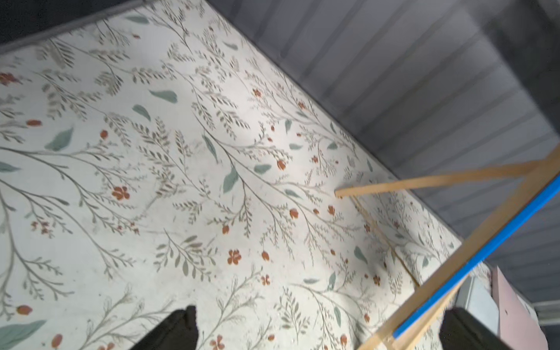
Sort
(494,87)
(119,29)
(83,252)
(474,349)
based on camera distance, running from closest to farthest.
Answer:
(474,349) < (83,252) < (119,29) < (494,87)

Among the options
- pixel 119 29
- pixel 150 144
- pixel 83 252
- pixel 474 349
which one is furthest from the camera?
pixel 119 29

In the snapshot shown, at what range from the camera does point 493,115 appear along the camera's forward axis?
16.84 inches

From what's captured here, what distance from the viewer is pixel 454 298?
0.477m

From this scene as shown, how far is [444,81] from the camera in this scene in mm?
429

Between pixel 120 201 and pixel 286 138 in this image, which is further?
pixel 286 138

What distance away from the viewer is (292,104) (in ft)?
1.578

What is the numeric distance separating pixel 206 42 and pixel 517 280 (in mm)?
939

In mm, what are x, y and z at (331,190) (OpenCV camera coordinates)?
(91, 25, 437)

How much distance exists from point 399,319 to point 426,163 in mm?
386

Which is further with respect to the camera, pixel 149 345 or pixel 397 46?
pixel 397 46

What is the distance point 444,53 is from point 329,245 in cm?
35.4

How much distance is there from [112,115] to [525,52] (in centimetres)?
57.4

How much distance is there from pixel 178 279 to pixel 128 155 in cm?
13.4

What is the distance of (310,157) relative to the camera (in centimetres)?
44.3

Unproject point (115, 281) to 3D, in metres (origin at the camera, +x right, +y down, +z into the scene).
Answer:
(-0.140, 0.086, 0.249)

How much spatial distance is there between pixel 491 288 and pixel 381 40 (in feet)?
1.970

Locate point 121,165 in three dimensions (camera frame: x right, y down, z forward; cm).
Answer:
(-16.0, -0.9, 29.3)

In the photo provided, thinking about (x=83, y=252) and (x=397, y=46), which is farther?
(x=397, y=46)

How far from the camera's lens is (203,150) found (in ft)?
1.141

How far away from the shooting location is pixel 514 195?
18.3 cm

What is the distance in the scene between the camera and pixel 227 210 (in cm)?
32.9

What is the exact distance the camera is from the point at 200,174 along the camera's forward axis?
1.089 feet
